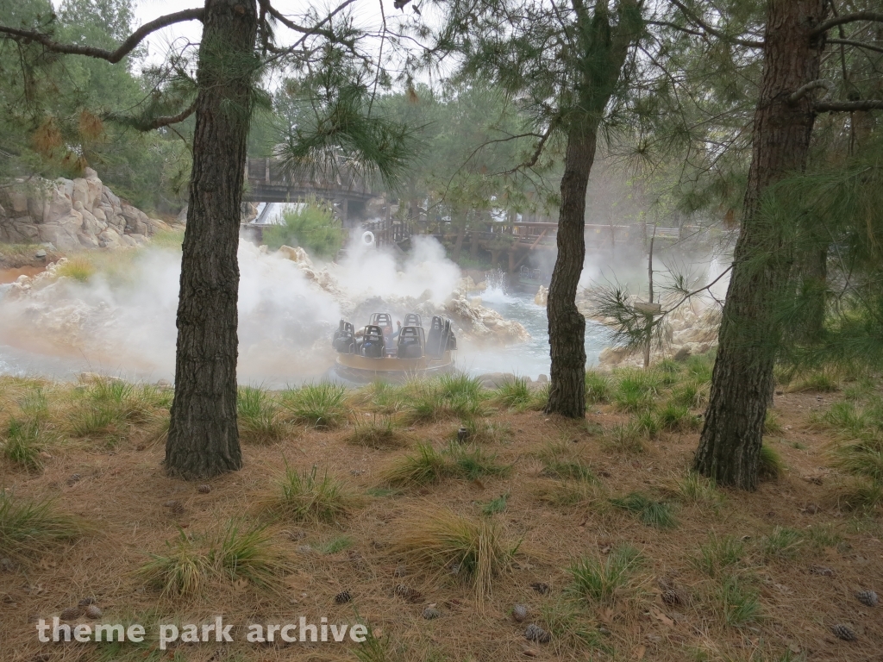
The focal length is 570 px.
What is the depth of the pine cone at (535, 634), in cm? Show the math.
Edges: (524, 629), (551, 638)
True size ≈ 8.1 cm
Size in pixels = √((551 − 524)² + (638 − 629)²) = 28 px
Depth = focal length × true size ÷ size in pixels = 570 × 8.1 ÷ 28 = 164.9 cm
